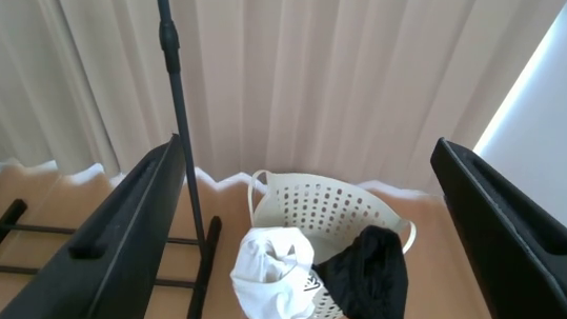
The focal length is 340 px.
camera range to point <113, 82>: 115.0 cm
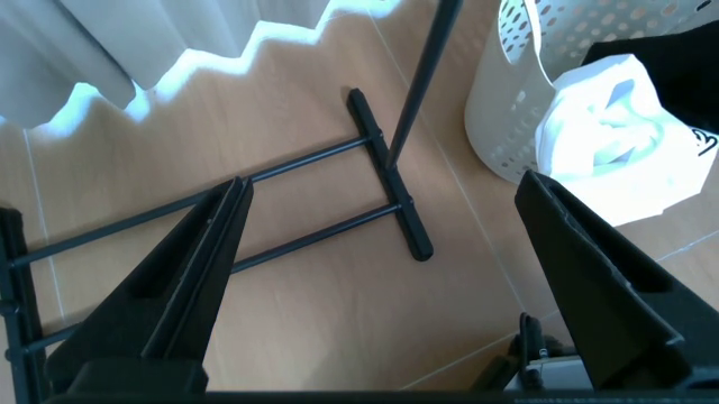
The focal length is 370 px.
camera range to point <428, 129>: 85.5 cm
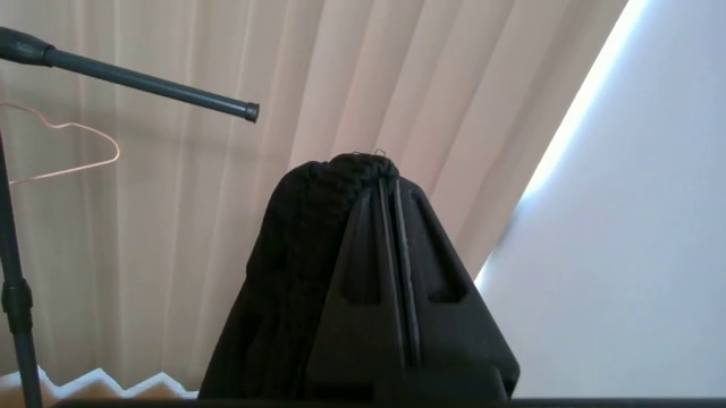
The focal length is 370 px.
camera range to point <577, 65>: 83.5 cm
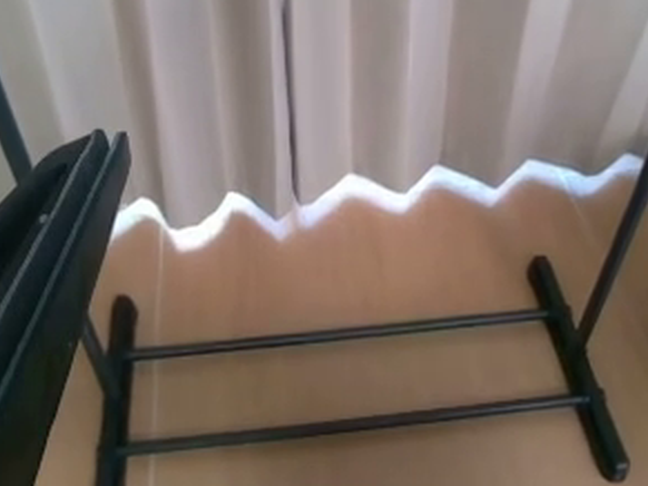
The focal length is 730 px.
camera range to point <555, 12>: 119.2 cm
